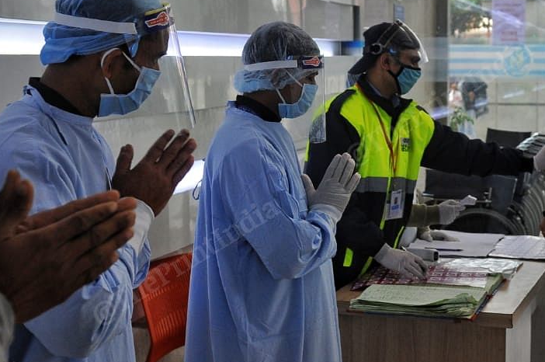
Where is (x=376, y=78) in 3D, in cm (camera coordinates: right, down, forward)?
(36, -36, 329)

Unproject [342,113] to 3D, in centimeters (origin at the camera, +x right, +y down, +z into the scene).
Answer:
(23, -22, 312)

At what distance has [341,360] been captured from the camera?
9.27ft

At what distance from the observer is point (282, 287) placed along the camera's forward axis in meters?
2.47

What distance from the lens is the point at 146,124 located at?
2.72 metres

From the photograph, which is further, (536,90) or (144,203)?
(536,90)

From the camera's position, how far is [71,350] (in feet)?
5.17

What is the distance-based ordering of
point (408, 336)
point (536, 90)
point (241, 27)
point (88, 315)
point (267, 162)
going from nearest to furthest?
point (88, 315) → point (267, 162) → point (408, 336) → point (241, 27) → point (536, 90)

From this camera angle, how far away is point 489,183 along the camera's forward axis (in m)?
5.19

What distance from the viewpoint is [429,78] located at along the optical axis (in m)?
5.80

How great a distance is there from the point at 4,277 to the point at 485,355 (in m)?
2.04

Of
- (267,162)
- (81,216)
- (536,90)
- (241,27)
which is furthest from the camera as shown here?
(536,90)

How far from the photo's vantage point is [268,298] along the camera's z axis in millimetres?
2453

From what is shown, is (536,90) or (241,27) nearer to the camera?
(241,27)

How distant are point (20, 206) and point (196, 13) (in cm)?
245

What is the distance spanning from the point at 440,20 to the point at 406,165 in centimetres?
273

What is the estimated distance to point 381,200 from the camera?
3.15m

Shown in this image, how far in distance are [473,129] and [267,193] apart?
3623 mm

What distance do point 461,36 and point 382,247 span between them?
3.06 meters

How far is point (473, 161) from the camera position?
12.0 ft

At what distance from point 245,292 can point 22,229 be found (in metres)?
1.40

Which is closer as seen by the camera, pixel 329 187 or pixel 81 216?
pixel 81 216

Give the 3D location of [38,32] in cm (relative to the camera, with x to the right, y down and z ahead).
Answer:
(-64, -41, 260)
